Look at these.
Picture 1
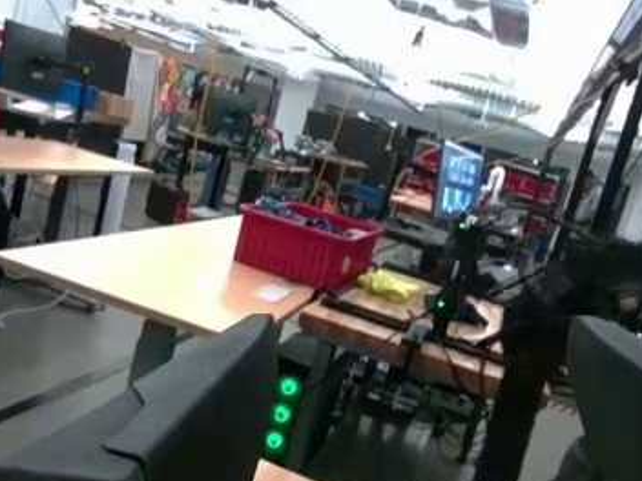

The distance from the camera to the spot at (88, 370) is 299 cm.
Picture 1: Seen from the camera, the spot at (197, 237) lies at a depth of 245 cm.
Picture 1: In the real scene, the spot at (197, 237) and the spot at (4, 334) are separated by 141 cm, point to point.
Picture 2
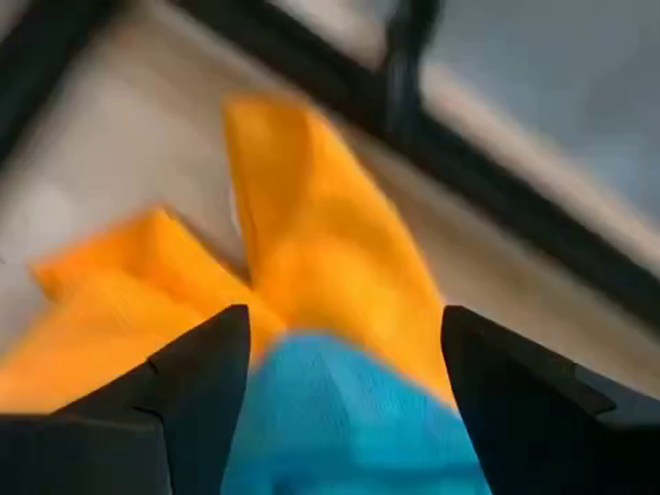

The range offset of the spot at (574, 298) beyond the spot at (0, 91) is 5 cm.
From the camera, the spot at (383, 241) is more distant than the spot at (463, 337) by 8 cm.
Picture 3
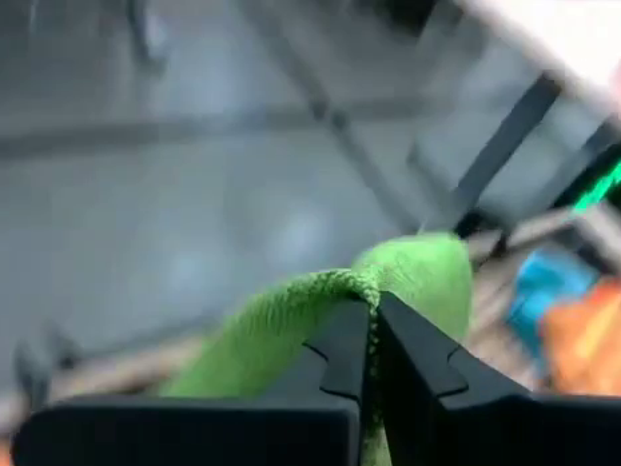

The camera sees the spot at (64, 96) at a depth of 192 cm.
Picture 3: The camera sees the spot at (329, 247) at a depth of 173 cm.
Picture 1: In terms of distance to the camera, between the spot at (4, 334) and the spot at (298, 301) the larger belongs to the spot at (4, 334).
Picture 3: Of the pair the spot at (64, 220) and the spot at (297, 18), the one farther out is the spot at (297, 18).
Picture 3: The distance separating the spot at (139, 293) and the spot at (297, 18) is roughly 227 cm.
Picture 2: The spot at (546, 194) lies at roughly 20 cm from the camera.
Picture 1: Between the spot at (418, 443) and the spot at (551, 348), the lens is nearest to the spot at (551, 348).
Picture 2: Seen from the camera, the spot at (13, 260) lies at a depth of 17 cm.
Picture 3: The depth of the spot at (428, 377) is 6 cm.
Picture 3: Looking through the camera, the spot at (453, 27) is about 358 cm away.
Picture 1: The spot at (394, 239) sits 323 cm from the camera.
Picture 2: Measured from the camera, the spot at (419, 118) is 19 cm away.
